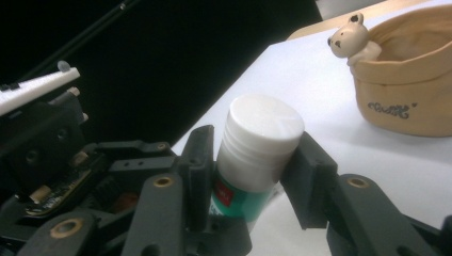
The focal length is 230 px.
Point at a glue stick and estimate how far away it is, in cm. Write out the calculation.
Location: (264, 128)
Edges: (221, 145), (280, 172)
Size in the image = √((280 - 221)² + (172 - 145)²) = 65 px
Real size ≈ 2.3 cm
Depth = focal length · real size / size in the image = 230 · 2.3 / 65 = 8.1 cm
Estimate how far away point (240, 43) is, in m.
1.182
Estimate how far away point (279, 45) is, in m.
0.547
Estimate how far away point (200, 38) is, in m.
1.097
